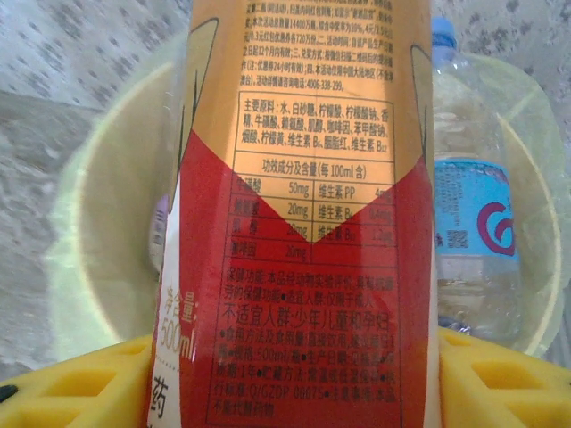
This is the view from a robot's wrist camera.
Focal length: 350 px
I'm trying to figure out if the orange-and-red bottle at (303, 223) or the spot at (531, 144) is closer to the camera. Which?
The orange-and-red bottle at (303, 223)
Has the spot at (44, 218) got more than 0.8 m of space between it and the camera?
No
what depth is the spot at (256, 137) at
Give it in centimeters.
6.5 cm
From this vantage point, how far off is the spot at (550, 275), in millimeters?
170 mm
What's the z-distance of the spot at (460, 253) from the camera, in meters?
0.155 m
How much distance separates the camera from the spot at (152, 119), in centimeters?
23.3 cm
